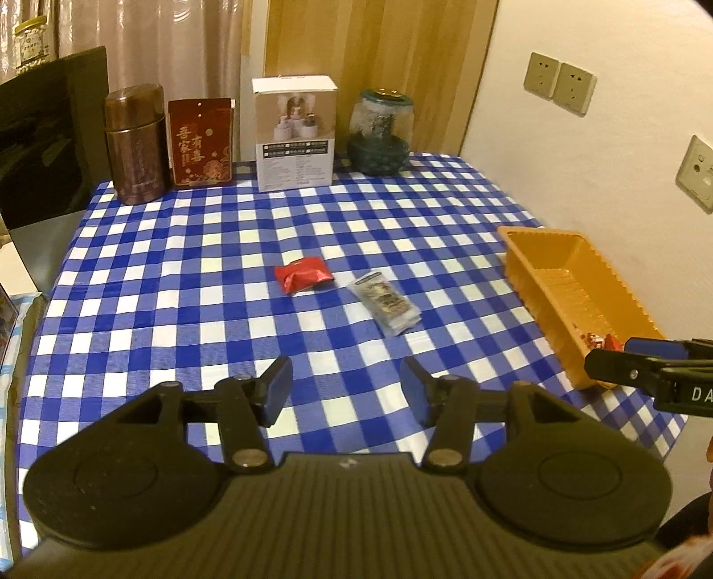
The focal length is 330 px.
### How much further from the lens than the red box at [201, 141] is the spot at pixel [478, 105]?
Just about 21.4 centimeters.

### How far does the white box at [293, 134] lie from the point of view of this shot?
I'd say 49.8 centimeters.

### What's the straight distance from the white box at [293, 134] over to the brown canister at [133, 143]?
Just about 26.7 centimeters.

### What's the depth to the spot at pixel [439, 122]?
Approximately 72.1 centimeters.

### What's the camera depth reading for the spot at pixel [278, 118]?
It's about 47.1 centimeters away.

### Which one's further back, the spot at pixel [485, 551] or the dark snack at [385, 304]?
The dark snack at [385, 304] sits farther back.

### Quick one: depth of the brown canister at [133, 143]?
Looks like 41.8 centimeters.

### the depth at the red snack packet at [302, 277]?
Depth: 39.1 centimeters.

